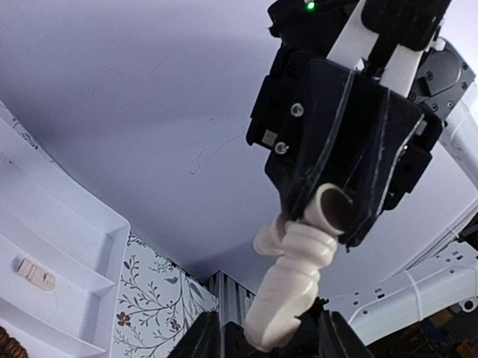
Operator check: the white tray seen at [44, 219] left or right of TCP? Tell me briefly.

Left, no doubt.

how far in front of the tool tip is the white tray seen at [44, 219], along the approach
Round it. Tell me briefly.

Roughly 16 centimetres ahead of the tips.

